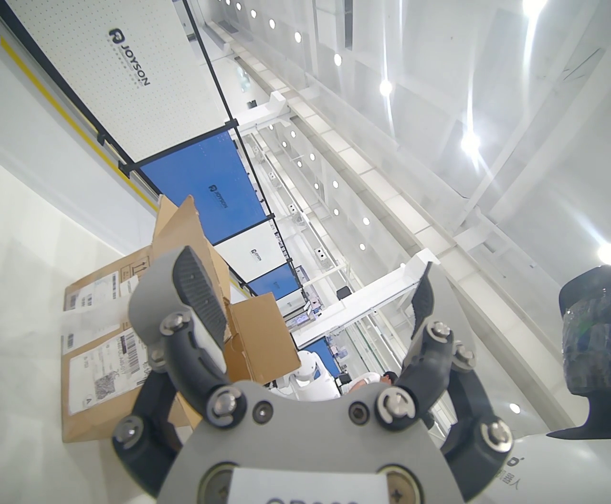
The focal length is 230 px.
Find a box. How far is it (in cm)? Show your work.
Pixel: (259, 352)
Endpoints: (248, 299), (267, 382)
Apparent size = sqrt((267 - 248)**2 + (382 - 299)**2) = 85 px
Physical size ~ 21.9 cm
Depth = focal length * physical size / apparent size = 230 * 21.9 / 85 = 59.3 cm
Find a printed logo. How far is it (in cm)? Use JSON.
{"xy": [117, 37], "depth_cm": 144.1}
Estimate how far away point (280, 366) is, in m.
0.547
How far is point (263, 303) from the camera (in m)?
0.641
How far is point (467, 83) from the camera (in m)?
3.345
